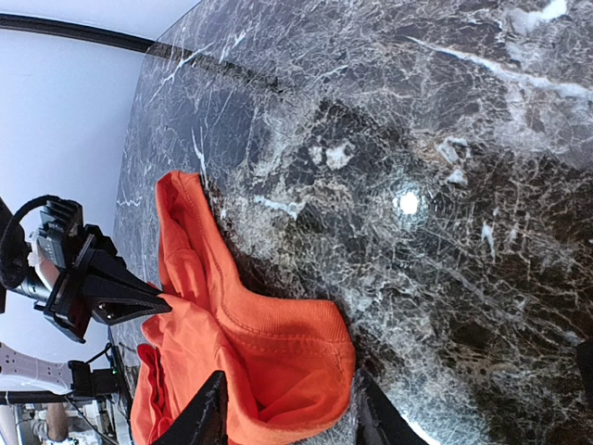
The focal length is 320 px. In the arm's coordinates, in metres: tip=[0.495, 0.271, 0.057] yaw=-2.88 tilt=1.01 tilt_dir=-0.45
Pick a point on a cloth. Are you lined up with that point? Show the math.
Cloth: pixel (283, 351)
Spot straight below the gripper: (366, 358)
Gap right in the image: about -0.037 m
Gap up in the image: about 0.000 m
Image right, in the arm's axes = (cos(yaw), sin(yaw)) = (cos(-2.88), sin(-2.88)) = (-0.966, -0.259)
Image up, in the arm's axes = (-sin(yaw), cos(yaw)) = (0.259, -0.966)
Move = gap right * image right + gap up * image up = -0.037 * (-0.966, -0.259) + 0.000 * (0.259, -0.966) = (0.036, 0.010) m
New position = tip + move = (0.495, 0.271) + (0.036, 0.010) = (0.531, 0.281) m
Length of the move = sqrt(0.036^2 + 0.010^2) = 0.037 m
Lined up (within 0.02 m)? 0.037 >= 0.02, so no
